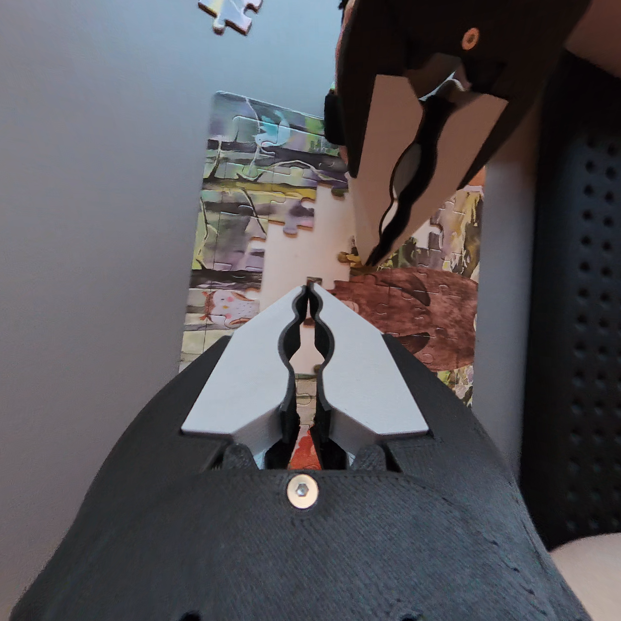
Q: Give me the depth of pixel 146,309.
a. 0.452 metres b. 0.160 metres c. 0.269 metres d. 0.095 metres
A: b. 0.160 metres
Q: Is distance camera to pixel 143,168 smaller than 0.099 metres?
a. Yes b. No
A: b. No
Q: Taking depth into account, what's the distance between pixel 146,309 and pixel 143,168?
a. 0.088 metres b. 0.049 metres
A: a. 0.088 metres
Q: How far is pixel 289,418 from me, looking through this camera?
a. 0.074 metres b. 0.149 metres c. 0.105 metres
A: a. 0.074 metres
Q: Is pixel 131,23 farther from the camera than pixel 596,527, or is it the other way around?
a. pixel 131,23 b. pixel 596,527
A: b. pixel 596,527
